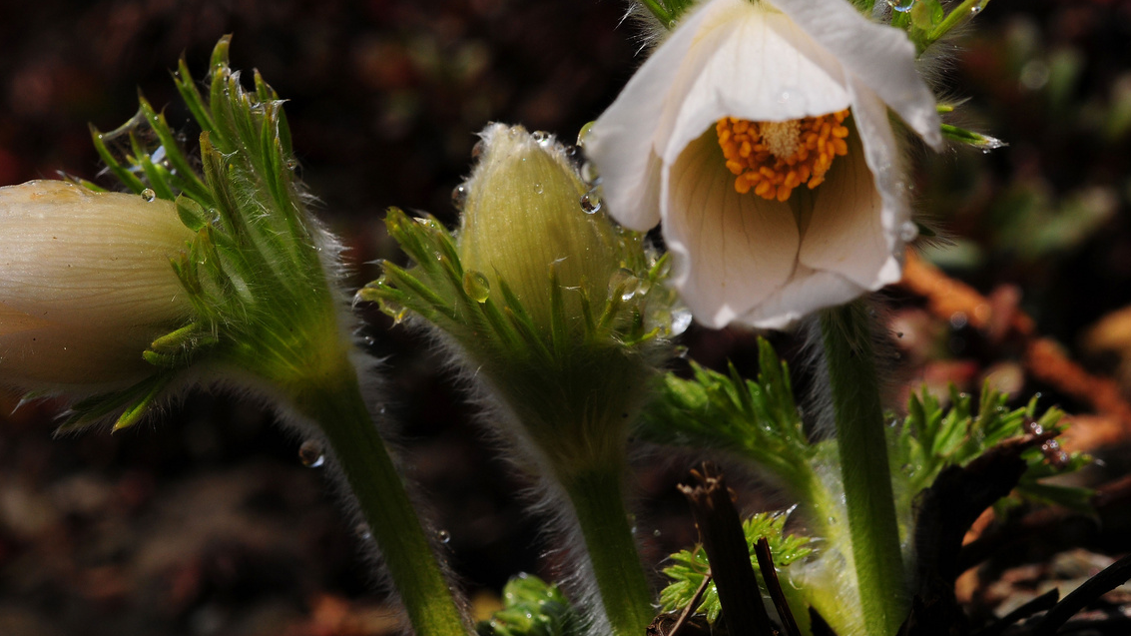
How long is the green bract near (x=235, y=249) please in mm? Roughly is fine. ~40mm
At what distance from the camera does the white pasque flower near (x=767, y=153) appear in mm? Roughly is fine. ~185mm
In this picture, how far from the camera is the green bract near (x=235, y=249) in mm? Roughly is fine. ~202mm
